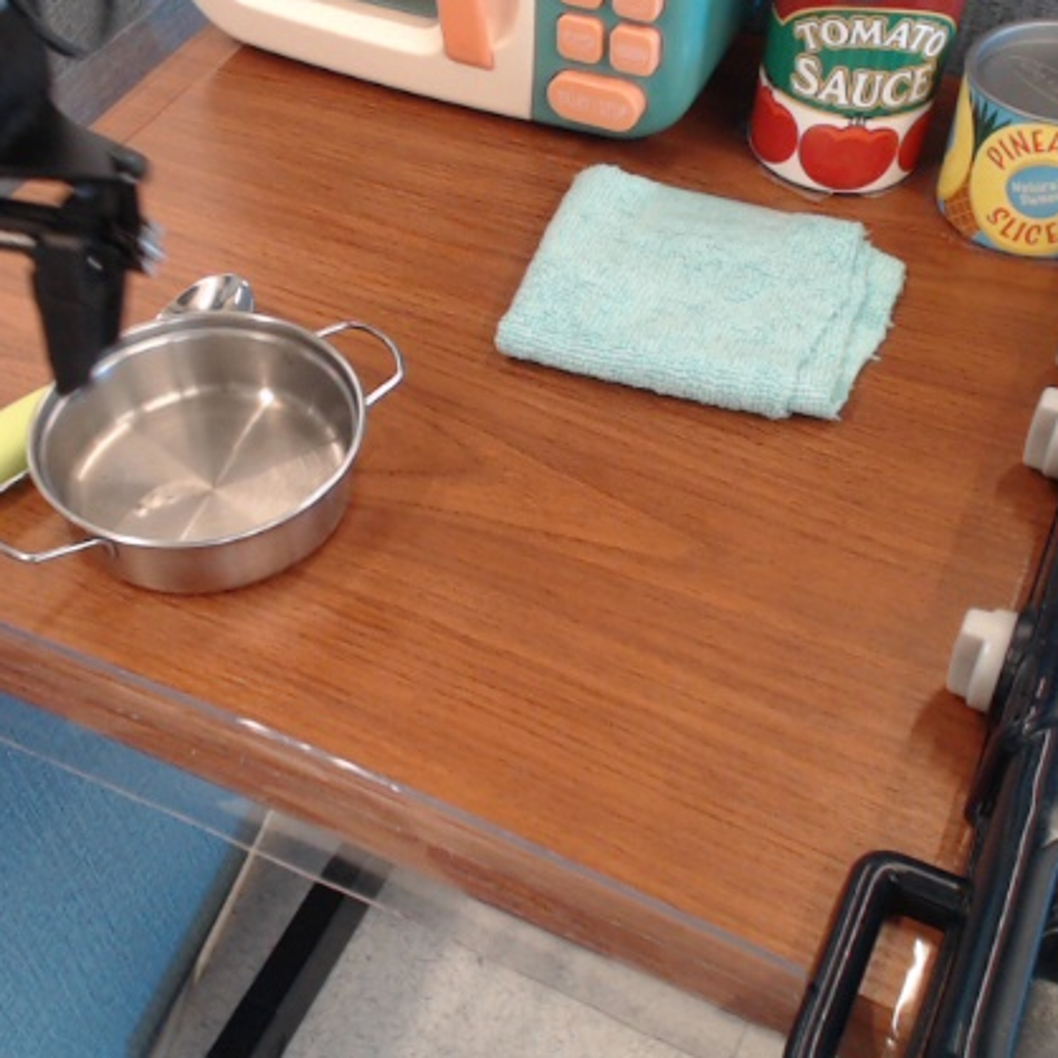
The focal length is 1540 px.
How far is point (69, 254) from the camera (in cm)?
37.2
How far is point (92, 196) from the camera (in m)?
0.376
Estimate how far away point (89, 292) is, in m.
0.380
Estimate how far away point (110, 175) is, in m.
0.365
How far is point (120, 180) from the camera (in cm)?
36.6
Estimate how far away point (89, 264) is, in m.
0.375
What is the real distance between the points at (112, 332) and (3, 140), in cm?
6.3
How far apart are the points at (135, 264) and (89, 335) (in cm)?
2.3
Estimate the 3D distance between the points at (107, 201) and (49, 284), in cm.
2.5
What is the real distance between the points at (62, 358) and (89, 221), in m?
0.041
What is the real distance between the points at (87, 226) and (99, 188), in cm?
1.2
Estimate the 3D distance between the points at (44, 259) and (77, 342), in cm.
2.5
